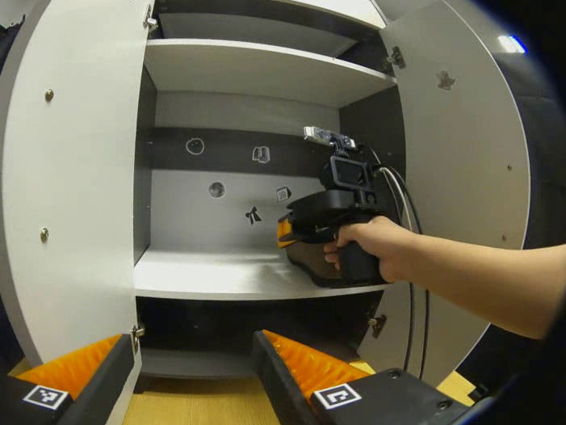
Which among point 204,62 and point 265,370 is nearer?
point 265,370

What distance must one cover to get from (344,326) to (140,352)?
1.499 ft

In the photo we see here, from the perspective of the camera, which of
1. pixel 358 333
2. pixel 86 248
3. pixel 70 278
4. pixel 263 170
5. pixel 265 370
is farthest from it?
pixel 263 170

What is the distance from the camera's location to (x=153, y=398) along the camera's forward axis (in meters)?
0.36

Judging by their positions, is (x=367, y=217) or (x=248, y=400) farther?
(x=248, y=400)

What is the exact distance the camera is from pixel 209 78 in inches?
19.20

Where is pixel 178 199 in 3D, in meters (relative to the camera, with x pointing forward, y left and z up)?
(0.583, 0.251, 0.035)

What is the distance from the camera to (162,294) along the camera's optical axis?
0.34 metres

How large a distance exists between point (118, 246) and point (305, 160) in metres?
0.54

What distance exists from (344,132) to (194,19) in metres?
0.50

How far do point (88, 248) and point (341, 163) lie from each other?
30.6cm

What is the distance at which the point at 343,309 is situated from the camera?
0.58 metres

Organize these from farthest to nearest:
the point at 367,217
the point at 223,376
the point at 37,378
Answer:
1. the point at 223,376
2. the point at 367,217
3. the point at 37,378

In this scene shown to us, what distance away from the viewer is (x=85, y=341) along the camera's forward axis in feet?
0.50

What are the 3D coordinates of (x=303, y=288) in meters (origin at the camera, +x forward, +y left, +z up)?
(0.418, -0.040, -0.140)

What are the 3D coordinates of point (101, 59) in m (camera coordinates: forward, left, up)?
(0.154, 0.149, 0.167)

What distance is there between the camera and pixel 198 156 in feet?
1.93

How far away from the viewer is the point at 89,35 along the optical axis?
11.7 centimetres

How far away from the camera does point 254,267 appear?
1.635ft

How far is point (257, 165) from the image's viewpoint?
0.64 m

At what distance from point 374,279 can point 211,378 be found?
34.7cm

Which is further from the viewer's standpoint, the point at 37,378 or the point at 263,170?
the point at 263,170

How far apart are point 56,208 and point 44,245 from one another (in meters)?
0.03
